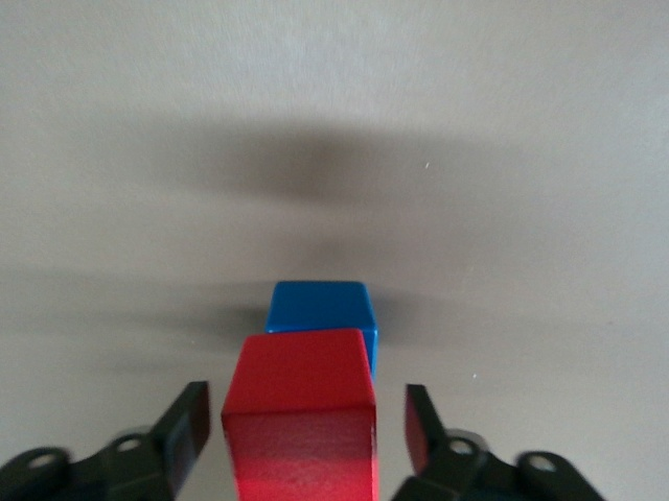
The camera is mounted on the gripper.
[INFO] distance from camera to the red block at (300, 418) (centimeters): 12.4
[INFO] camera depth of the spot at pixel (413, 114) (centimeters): 19.0
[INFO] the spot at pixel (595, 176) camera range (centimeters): 20.6
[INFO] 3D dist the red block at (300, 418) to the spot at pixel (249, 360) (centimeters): 3.5
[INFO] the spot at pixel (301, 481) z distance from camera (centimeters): 13.2
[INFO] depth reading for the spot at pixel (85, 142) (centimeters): 18.7
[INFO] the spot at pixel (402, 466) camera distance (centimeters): 26.7
